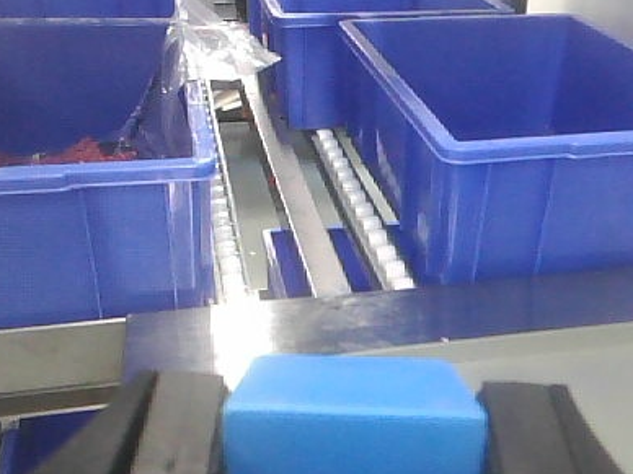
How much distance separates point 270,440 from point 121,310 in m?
0.636

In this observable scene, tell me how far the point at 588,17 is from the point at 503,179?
0.680 meters

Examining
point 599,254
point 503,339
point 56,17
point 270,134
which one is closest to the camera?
point 503,339

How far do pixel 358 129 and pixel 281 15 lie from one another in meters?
0.193

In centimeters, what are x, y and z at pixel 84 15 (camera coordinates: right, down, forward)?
(-40.3, -38.5, 143.3)

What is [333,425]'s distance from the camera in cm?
10.2

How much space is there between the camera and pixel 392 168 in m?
0.913

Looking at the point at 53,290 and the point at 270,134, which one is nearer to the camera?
the point at 53,290

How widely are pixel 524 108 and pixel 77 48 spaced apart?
24.42 inches

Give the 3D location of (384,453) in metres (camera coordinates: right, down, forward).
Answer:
(0.009, 0.028, 0.102)

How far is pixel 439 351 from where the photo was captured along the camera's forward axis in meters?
0.596

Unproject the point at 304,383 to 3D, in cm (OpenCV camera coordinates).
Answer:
(-0.2, 2.0, 10.9)

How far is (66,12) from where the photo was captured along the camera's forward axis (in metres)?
1.427

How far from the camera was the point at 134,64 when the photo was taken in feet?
3.474

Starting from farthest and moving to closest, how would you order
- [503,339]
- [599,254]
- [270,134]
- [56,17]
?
[56,17] > [270,134] > [599,254] > [503,339]

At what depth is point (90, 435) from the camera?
0.326 feet

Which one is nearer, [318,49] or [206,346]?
[206,346]

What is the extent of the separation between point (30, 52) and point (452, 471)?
103.8 cm

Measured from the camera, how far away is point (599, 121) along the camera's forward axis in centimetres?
106.2

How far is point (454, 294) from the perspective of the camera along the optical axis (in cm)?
72.0

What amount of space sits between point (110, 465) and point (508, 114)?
1144 mm

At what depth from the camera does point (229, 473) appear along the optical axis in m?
0.103

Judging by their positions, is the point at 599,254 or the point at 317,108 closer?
the point at 599,254
